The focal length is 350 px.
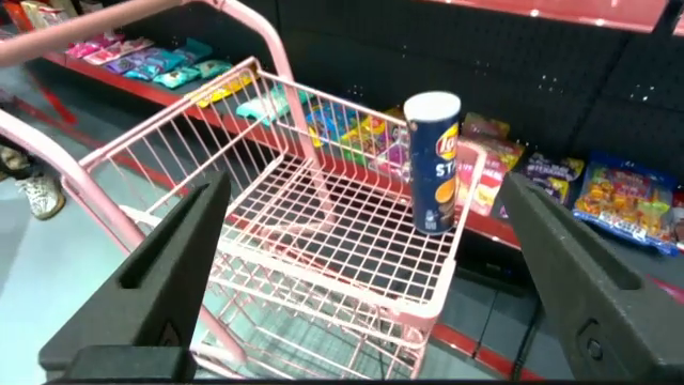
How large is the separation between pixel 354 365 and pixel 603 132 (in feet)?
2.736

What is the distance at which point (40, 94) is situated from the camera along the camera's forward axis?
195.8 centimetres

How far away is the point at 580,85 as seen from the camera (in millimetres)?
740

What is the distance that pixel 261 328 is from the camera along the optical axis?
100.2 cm

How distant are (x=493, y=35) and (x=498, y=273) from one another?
2.108ft

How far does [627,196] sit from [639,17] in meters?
0.419

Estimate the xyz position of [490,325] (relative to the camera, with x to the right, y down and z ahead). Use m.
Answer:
(0.410, 0.343, 0.965)

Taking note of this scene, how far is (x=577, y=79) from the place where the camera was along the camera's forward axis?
73.7cm

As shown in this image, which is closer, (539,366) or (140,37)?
(539,366)

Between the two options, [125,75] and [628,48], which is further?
[125,75]

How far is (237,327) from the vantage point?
40.27 inches

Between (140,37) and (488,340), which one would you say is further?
(140,37)

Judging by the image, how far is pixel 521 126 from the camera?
0.858 m

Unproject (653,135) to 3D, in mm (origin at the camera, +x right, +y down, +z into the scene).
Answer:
(656, -141, 730)

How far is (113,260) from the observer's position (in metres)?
1.356

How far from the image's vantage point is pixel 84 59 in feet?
4.144

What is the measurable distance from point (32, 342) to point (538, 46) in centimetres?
169.7

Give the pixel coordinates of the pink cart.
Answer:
[332,231]
